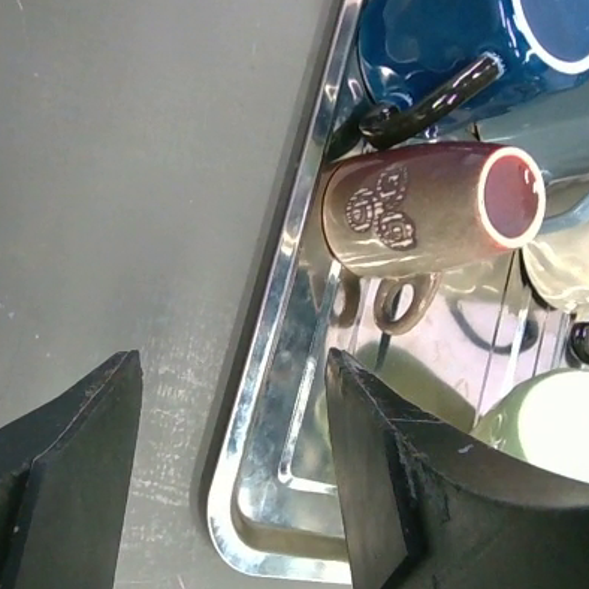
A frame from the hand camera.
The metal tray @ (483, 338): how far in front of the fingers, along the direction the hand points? 0.127m
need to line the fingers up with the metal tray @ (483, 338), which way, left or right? right
